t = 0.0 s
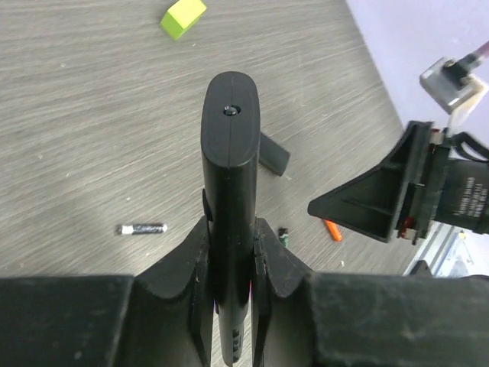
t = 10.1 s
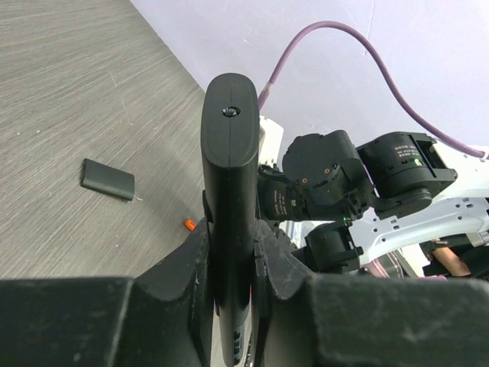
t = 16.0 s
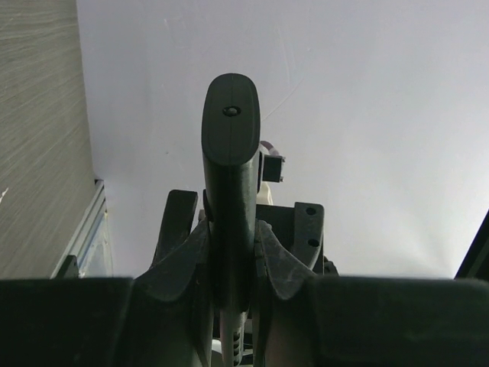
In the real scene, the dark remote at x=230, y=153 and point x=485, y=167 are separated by 90.2 cm, point to point.
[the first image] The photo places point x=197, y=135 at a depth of 36.2 cm.
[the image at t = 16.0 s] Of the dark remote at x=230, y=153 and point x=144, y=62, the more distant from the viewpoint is point x=144, y=62.
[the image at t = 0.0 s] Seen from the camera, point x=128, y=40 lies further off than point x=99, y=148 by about 4.5 cm.
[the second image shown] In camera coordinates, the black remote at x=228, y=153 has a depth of 7.7 cm.
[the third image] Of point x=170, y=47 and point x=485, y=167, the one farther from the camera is point x=485, y=167.
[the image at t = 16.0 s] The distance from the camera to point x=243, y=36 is 56.4 cm.
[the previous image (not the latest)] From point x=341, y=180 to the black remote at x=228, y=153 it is 25.7 cm.
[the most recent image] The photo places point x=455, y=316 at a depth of 3.2 cm.
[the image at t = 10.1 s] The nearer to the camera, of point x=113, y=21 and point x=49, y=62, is point x=49, y=62.
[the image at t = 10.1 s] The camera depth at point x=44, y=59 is 40.5 cm.
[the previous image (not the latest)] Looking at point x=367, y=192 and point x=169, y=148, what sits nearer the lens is point x=367, y=192.
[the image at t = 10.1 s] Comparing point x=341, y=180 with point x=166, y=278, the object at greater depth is point x=341, y=180.
